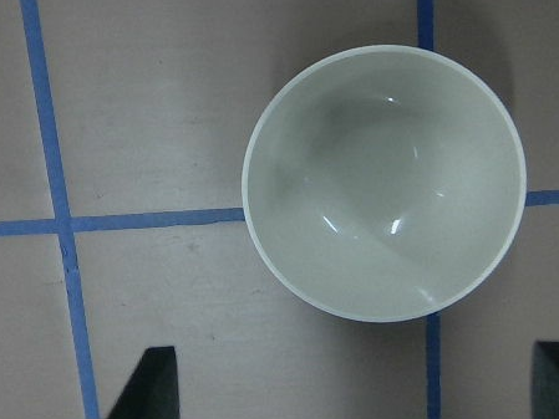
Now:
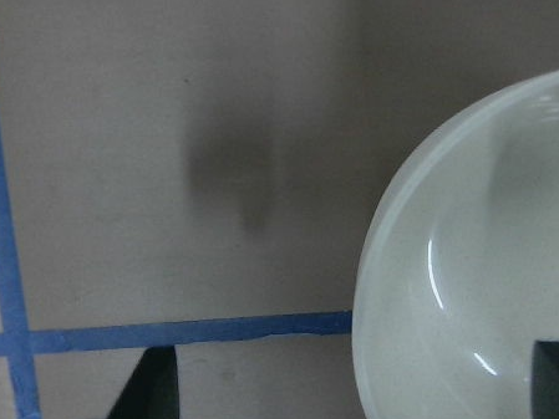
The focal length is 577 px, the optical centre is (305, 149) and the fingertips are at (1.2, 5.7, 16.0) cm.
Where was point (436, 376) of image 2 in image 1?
[306, 239]
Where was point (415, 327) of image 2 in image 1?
[291, 212]
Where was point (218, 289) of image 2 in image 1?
[184, 191]
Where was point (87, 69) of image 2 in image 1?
[101, 54]
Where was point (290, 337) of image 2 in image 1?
[231, 223]
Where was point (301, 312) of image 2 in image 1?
[237, 207]
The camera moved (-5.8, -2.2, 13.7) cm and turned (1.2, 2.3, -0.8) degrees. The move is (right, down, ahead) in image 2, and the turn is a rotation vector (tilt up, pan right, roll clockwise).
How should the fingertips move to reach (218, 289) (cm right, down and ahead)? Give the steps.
Match in image 1: (184, 191)
Lens distortion: small
Corrected for the turn = (184, 191) rotated by (-1.2, -2.3, 0.8) degrees = (159, 202)
Shift in y = 202 - 289 = -87 px
Pixels from centre = 202 - 149 = 53 px
Depth = (focal length · move down - pixels from centre · move ahead) / shift = (577 · (-2.2) - 53 · 13.7) / (-87) = (-1269.4 - 726.1) / (-87) = -1995.5 / (-87) = 22.9 cm
Right of the camera = (x - centre x) · depth / focal length = (218 - 305) · 22.9 / 577 = -3.5 cm
Down from the camera = (y - centre y) · depth / focal length = (289 - 149) · 22.9 / 577 = 5.6 cm
Offset = (right, down, depth) - fingertips = (-3.5, 5.6, 22.9) - (1.2, 5.7, 16.0) = (-4.7, -0.1, 6.9) cm
Between the fingers? no
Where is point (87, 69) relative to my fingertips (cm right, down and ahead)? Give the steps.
Match in image 1: (101, 54)
Lens distortion: small, but the parallax is too slight for a reliable depth
Depth by eye ≈ 20.8 cm
Right of the camera = (x - centre x) · depth / focal length = (87 - 305) · 20.8 / 577 = -7.9 cm
Down from the camera = (y - centre y) · depth / focal length = (69 - 149) · 20.8 / 577 = -2.9 cm
Offset = (right, down, depth) - fingertips = (-7.9, -2.9, 20.8) - (1.2, 5.7, 16.0) = (-9.1, -8.6, 4.8) cm
Between the fingers? no
